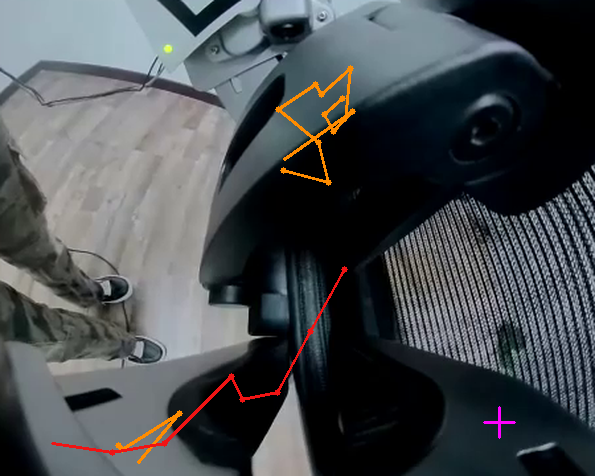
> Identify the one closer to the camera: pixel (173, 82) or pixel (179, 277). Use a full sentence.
Out of pixel (173, 82) and pixel (179, 277), closest to the camera is pixel (179, 277).
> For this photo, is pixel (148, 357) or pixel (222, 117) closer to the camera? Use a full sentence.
Between pixel (148, 357) and pixel (222, 117), the one more in the foreground is pixel (148, 357).
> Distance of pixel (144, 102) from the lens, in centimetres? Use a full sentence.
The depth of pixel (144, 102) is 104.4 centimetres.
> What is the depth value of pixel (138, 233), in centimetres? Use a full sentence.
Pixel (138, 233) appears at a camera distance of 77.6 centimetres.
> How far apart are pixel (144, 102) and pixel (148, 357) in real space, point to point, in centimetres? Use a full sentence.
The estimated distance from pixel (148, 357) to pixel (144, 102) is 155.0 centimetres.
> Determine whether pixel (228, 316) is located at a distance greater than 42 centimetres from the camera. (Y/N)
Y
